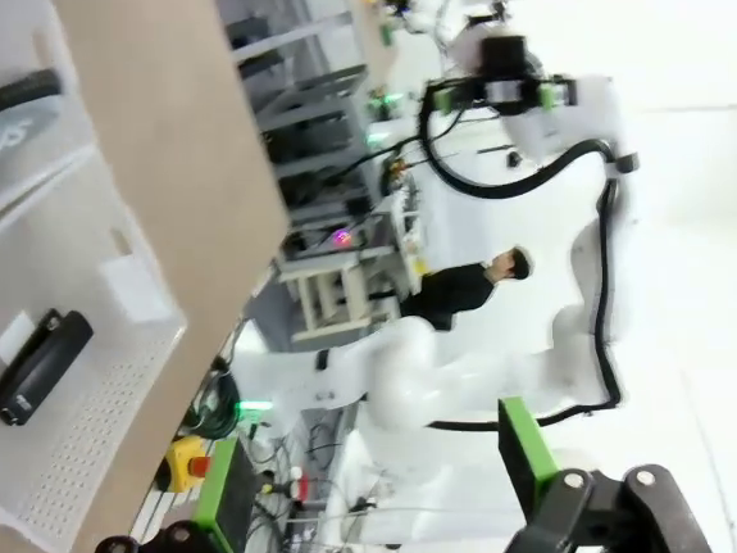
Pick the nearer of the surface at (640, 105) and the surface at (24, 421). surface at (24, 421)
Pick the nearer of the surface at (554, 127) and the surface at (380, 231). surface at (554, 127)
Pick the nearer of the surface at (107, 327) and the surface at (690, 281). surface at (107, 327)
So is the surface at (456, 494) further from the camera than 0.68 metres, would you say? yes
